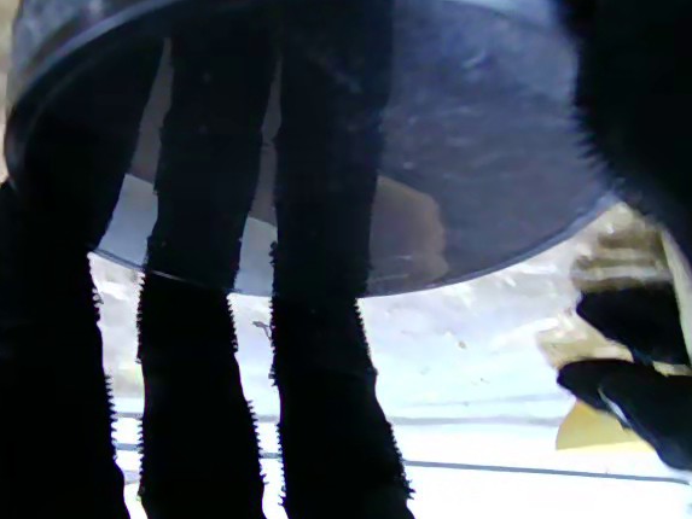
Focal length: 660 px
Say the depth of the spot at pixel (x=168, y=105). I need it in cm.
9.0 centimeters
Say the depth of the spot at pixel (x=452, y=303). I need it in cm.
24.8 centimeters
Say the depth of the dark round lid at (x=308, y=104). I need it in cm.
9.3 centimeters
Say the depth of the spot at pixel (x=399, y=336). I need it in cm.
28.8 centimeters
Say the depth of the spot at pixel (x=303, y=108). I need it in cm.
9.4 centimeters
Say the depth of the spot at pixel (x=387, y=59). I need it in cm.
8.8 centimeters
